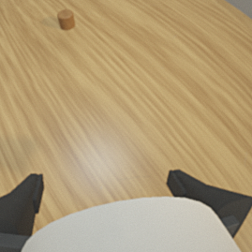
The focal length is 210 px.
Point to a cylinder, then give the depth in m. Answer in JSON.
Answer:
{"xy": [66, 19], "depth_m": 0.256}

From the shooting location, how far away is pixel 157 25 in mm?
288

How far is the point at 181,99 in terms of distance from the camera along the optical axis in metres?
0.235

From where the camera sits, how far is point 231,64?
0.870 ft

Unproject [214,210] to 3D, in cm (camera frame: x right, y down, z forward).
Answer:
(3.6, 3.4, 7.5)

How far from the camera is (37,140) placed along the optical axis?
0.672 ft

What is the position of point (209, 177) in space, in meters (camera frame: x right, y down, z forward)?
(0.087, 0.053, 0.200)

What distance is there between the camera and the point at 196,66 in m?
0.259

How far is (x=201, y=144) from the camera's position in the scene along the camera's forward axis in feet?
0.703

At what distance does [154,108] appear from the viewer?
22.9cm

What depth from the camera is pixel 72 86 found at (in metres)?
0.235
